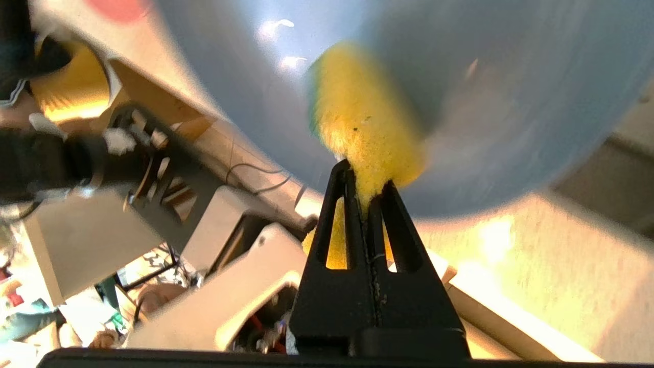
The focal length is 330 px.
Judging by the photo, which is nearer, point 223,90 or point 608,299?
point 223,90

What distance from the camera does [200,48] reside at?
0.602 feet

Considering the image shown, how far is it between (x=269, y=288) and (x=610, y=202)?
313 millimetres

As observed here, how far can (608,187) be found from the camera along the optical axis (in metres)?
0.277

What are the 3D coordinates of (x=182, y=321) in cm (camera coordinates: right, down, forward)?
(-11.3, 10.6, 25.4)

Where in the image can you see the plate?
(486, 77)

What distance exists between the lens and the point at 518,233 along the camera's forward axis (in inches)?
10.21

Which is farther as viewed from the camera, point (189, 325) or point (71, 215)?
point (71, 215)

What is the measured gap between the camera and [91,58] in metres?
1.850

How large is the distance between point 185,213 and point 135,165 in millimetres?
97

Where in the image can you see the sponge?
(365, 127)

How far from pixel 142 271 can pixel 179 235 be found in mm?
1775

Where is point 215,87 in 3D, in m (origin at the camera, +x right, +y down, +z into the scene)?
(-0.065, -0.056, 0.190)

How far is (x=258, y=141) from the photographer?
0.654 ft

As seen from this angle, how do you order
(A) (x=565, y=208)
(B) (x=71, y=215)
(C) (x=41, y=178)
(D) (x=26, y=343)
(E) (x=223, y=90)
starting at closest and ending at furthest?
1. (E) (x=223, y=90)
2. (A) (x=565, y=208)
3. (C) (x=41, y=178)
4. (B) (x=71, y=215)
5. (D) (x=26, y=343)

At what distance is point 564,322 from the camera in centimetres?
26.7

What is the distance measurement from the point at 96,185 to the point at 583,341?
1.795ft

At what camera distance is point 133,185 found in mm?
483

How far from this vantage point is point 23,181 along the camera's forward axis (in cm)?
34.7
